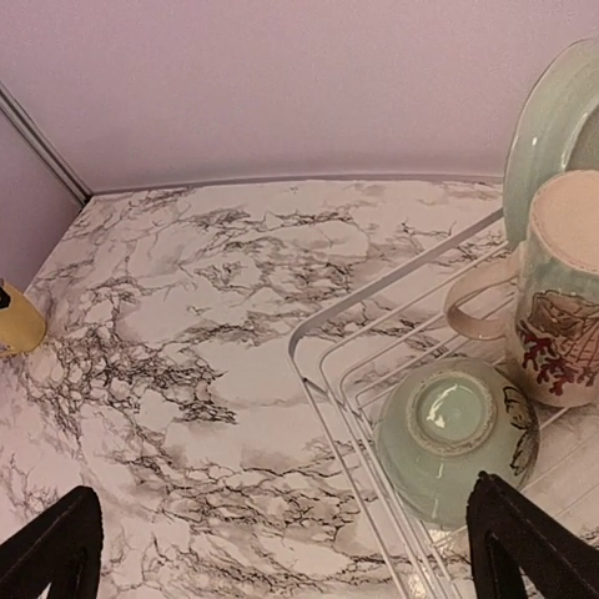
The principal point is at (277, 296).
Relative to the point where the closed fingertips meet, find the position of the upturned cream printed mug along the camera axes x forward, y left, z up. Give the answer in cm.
(7.7, -14.5, 5.0)

